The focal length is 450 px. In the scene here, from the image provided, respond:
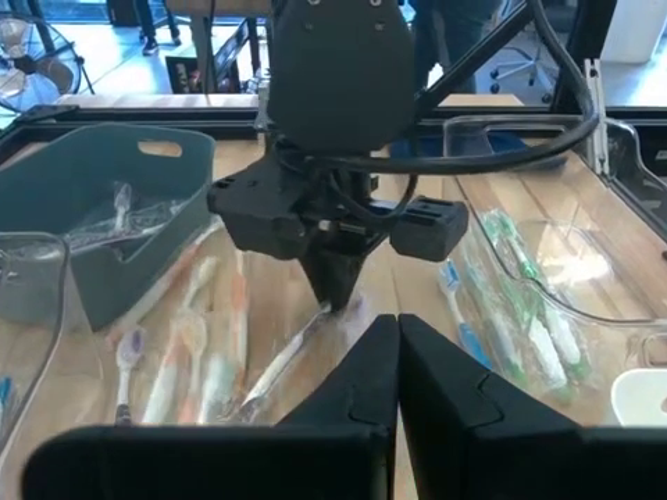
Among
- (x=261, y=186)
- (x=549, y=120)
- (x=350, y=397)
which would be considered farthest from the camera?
(x=549, y=120)

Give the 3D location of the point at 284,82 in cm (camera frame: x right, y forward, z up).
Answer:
(-2.1, 19.3, 7.1)

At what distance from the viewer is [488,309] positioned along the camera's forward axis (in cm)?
33.6

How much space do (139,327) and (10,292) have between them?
0.082 m

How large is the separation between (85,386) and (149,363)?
4.0cm

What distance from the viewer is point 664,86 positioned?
3.174 metres

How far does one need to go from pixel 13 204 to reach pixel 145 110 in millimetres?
322

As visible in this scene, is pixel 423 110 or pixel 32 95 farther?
pixel 32 95

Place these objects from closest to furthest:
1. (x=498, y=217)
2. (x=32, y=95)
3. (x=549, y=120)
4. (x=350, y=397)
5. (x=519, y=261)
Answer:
(x=350, y=397) < (x=519, y=261) < (x=498, y=217) < (x=549, y=120) < (x=32, y=95)

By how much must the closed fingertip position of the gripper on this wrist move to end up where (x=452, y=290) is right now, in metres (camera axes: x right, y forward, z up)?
(0.079, 0.249, -0.013)

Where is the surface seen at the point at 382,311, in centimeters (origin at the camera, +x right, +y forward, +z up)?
(3.9, 34.8, -4.8)

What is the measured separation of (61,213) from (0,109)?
318.9cm

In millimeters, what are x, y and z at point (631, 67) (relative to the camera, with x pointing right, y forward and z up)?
(2472, 3562, 1517)

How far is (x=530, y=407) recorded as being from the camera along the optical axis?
60 millimetres

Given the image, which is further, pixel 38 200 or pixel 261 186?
pixel 38 200

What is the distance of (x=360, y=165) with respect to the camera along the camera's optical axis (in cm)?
22.2

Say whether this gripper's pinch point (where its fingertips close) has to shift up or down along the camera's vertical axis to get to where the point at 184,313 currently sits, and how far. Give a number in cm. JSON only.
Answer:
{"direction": "down", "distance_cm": 2.8}

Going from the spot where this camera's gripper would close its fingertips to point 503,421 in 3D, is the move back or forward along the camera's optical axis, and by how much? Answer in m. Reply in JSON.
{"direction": "back", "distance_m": 0.052}

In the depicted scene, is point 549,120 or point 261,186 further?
point 549,120

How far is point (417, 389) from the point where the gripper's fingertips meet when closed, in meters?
0.028

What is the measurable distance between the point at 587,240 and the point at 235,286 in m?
0.330

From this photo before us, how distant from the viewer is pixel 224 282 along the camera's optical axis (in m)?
0.378

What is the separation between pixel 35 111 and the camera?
644 millimetres

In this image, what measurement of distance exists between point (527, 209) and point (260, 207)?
333 mm

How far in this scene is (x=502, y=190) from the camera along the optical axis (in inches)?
19.59

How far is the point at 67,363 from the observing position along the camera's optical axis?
0.314m

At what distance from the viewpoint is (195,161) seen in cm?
44.4
